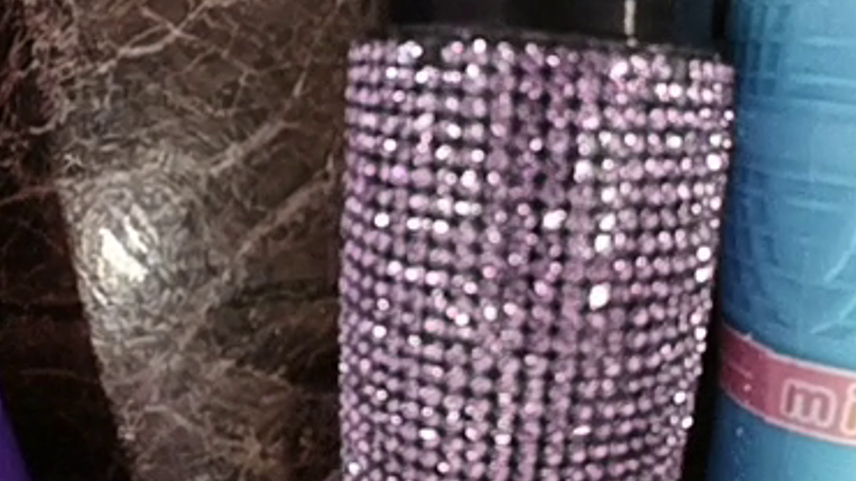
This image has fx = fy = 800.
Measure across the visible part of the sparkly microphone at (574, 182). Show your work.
Real size ≈ 3.6 cm
Edges: (348, 182), (722, 182)
Apparent size = 722 - 348 = 374 px
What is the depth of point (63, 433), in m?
0.109
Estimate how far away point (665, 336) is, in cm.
7.1
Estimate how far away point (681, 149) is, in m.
0.068
